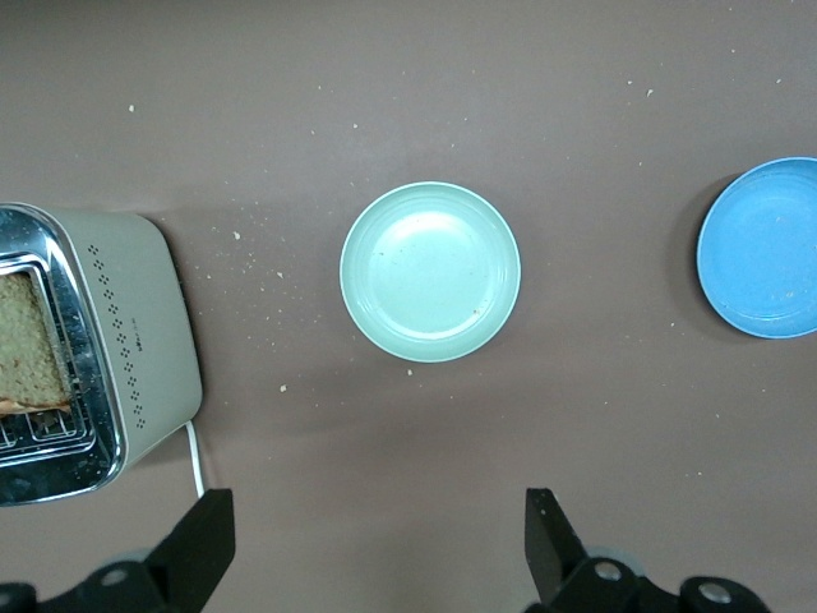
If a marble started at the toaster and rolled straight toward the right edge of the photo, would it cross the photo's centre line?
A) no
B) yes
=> B
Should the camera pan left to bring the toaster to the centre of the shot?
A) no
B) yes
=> B
